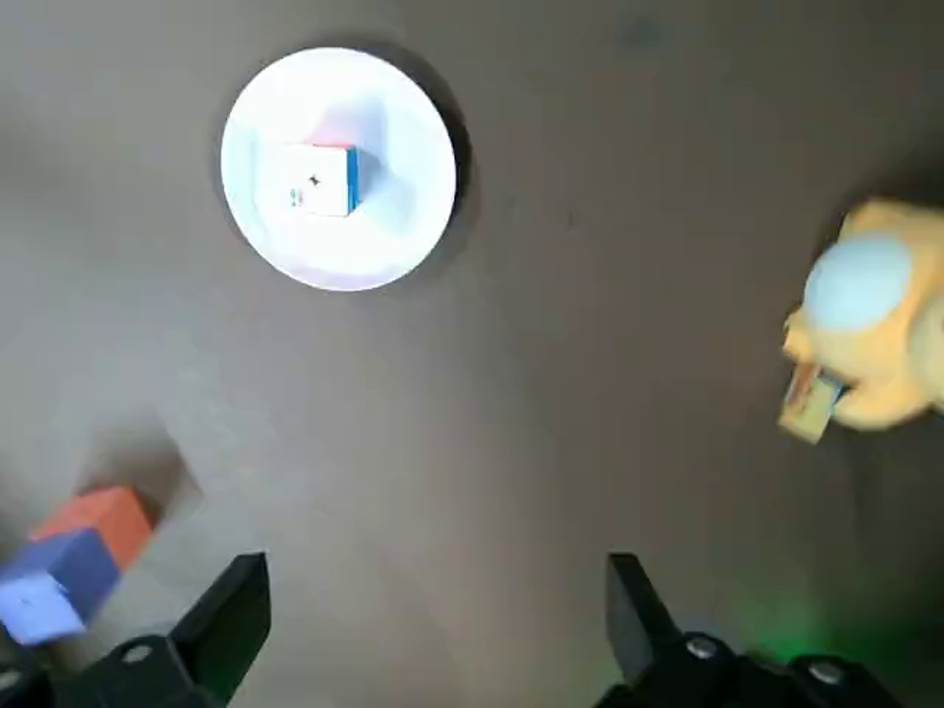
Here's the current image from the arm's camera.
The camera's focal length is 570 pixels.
- the white plate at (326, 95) left or right of hand: left
- jaws-to-yellow plush translation (cm): right 29; up 5; forward 27
- fingertip plane to the white plate (cm): 31
